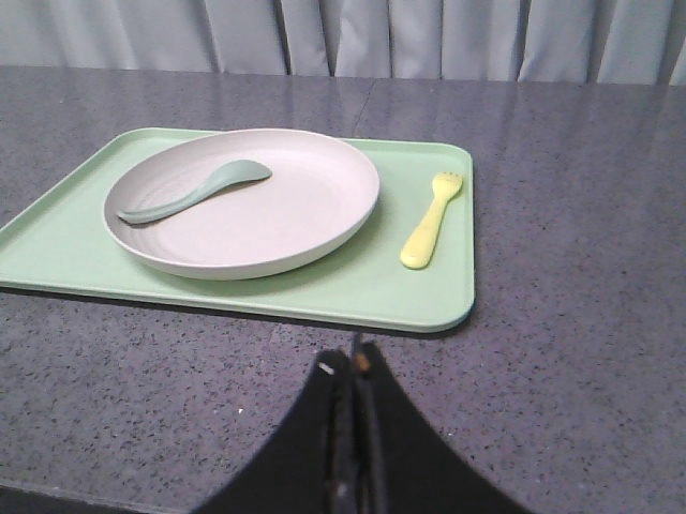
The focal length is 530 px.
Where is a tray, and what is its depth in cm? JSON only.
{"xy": [58, 248], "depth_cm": 42.7}
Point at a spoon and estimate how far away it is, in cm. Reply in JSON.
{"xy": [237, 171], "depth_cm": 48.7}
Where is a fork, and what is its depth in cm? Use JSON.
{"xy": [418, 251], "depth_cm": 39.7}
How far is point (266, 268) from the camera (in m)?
0.360
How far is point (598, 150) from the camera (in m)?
0.545
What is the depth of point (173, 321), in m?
0.358
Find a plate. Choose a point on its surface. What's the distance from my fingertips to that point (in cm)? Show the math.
Where the fingertips would meet: at (353, 389), depth ≈ 11.7 cm
Plate: at (268, 227), depth ≈ 43.6 cm
Ahead = object depth − fingertip depth = 43.6 − 11.7 = 31.9 cm
Right of the fingertips ≈ -6.2 cm
Down from the fingertips ≈ -4.6 cm
Straight-line distance = √(ahead² + right² + down²) = √(31.9² + (-6.2)² + (-4.6)²) = 32.8 cm
